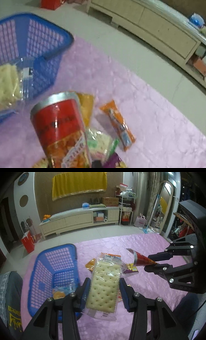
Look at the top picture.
- Checking: how far is pixel <104, 149> from pixel <176, 63> (centimetres)?
- I'd say 142.2cm.
- depth check: pixel <201, 50> vs pixel <32, 162>, which is farther
- Pixel <201, 50> is deeper.
- Depth order question: does pixel <74, 45> come after pixel <1, 98> going away from the camera? Reply YES or NO.
- YES.
